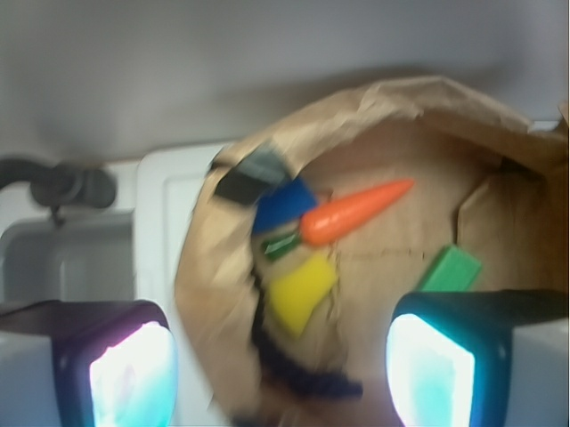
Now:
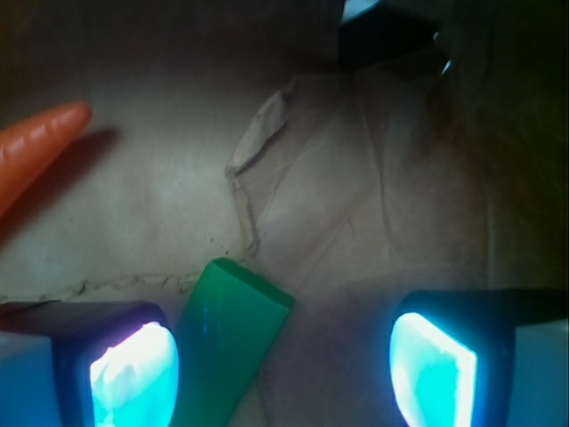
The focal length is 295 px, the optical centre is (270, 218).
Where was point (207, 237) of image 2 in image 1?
[437, 236]
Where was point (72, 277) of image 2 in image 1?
[379, 247]
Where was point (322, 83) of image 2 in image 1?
[493, 177]
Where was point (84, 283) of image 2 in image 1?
[383, 249]
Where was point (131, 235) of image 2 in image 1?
[406, 232]
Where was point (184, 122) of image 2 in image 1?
[432, 187]
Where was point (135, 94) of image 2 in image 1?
[413, 173]
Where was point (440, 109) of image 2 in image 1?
[542, 195]
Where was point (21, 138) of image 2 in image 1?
[391, 190]
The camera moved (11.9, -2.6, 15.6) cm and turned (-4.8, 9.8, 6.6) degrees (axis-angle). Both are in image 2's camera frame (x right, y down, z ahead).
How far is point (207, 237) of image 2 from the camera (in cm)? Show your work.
Match in image 1: (437, 236)
Lens distortion: small
Without the rotation = (437, 236) rotated by (4.8, -9.8, -6.6) degrees = (375, 196)
Disparity in x = 375 - 207 = 168 px
Pixels from centre = 375 - 270 = 105 px
Depth = (focal length × move right - pixels from centre × move ahead) / disparity = (295 × 11.9 - 105 × 15.6) / 168 = (3510.5 - 1638) / 168 = 1872.5 / 168 = 11.1 cm
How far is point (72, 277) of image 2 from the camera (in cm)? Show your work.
Match in image 1: (379, 247)
Lens distortion: too large to triangulate
Depth by eye ≈ 10.1 cm
